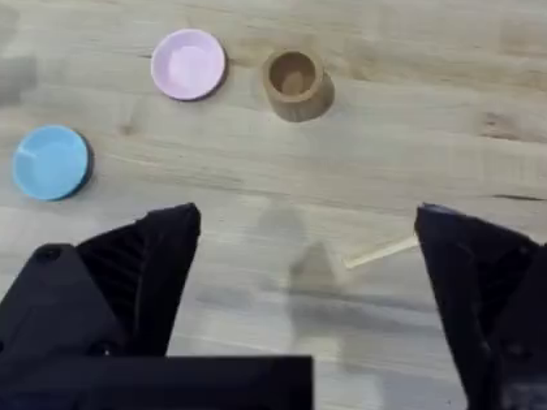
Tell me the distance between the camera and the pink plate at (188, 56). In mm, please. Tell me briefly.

The pink plate at (188, 56) sits 509 millimetres from the camera.

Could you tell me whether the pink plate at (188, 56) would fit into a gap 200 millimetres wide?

yes

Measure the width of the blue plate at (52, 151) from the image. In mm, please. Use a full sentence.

From the image, the width of the blue plate at (52, 151) is estimated at 81 millimetres.

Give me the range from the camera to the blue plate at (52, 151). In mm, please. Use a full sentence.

The camera sees the blue plate at (52, 151) at a depth of 499 millimetres.

